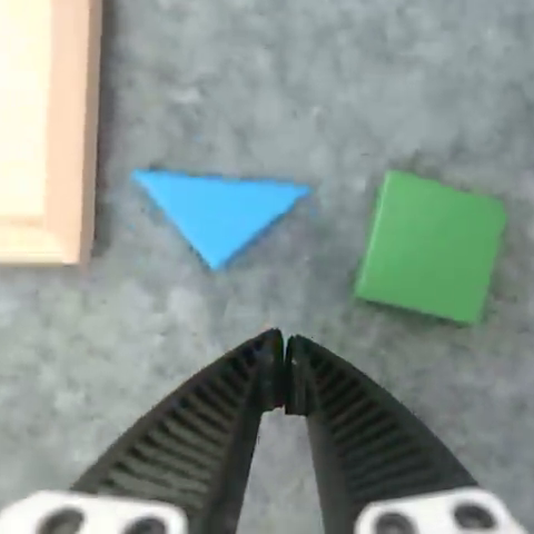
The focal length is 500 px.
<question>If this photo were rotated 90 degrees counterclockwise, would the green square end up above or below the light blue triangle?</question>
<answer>above</answer>
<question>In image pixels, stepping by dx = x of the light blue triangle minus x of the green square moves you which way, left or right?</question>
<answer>left</answer>
